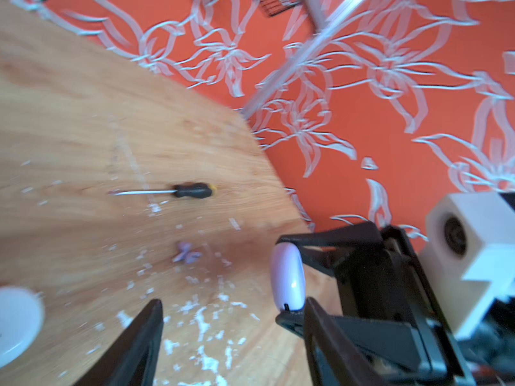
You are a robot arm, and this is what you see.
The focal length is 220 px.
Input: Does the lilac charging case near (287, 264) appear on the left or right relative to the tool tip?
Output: right
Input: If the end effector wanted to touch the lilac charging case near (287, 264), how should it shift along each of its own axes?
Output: 0.041 m right, 0.028 m down, 0.052 m forward
